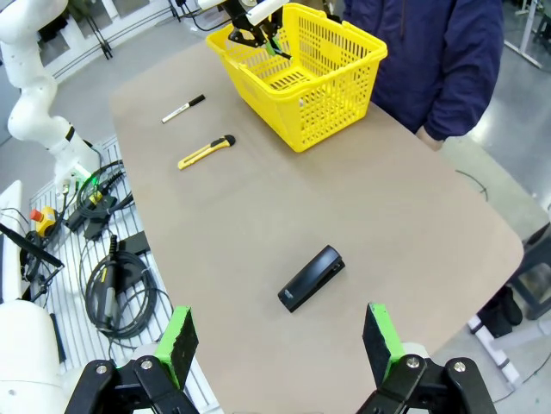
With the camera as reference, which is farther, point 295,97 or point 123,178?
point 123,178

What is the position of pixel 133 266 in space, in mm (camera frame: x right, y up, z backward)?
(-362, -134, -735)

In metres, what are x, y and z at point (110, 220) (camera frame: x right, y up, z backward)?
(-0.495, -0.018, -0.848)

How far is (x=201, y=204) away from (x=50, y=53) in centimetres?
419.9

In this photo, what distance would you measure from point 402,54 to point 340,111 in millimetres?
264

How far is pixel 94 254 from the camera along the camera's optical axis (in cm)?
79.6

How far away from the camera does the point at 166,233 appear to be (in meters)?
0.609

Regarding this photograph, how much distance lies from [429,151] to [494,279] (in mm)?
294

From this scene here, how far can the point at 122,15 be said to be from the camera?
313.4 centimetres

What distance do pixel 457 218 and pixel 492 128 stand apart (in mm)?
1743

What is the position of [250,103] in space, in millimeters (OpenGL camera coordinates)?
(-60, 264, -717)

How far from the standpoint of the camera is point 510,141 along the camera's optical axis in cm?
162.8

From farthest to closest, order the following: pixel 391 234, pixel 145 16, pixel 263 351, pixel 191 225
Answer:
pixel 145 16
pixel 191 225
pixel 391 234
pixel 263 351

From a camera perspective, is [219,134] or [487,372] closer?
[219,134]

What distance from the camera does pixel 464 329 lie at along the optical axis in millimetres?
1156

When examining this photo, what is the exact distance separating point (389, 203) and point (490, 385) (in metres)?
1.152

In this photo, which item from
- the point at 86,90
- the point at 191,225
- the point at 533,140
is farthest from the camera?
the point at 86,90

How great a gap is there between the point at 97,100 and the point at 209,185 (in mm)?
2919

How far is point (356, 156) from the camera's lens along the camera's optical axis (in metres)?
0.618

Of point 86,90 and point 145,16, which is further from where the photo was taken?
point 145,16

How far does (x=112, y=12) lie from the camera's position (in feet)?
9.898

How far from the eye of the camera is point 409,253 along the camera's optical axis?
0.496 metres

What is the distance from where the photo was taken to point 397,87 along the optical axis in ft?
2.403
